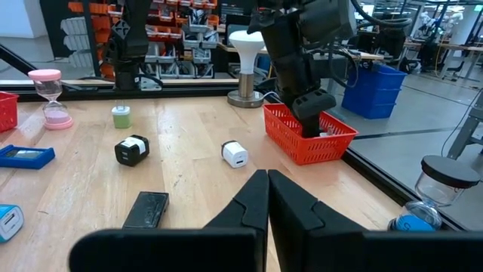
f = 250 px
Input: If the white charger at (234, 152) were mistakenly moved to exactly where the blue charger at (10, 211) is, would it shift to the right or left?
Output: left
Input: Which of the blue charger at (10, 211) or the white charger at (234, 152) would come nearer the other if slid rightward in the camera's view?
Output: the blue charger
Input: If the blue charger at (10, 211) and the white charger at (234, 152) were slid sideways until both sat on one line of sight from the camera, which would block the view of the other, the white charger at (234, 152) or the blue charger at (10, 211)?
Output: the blue charger
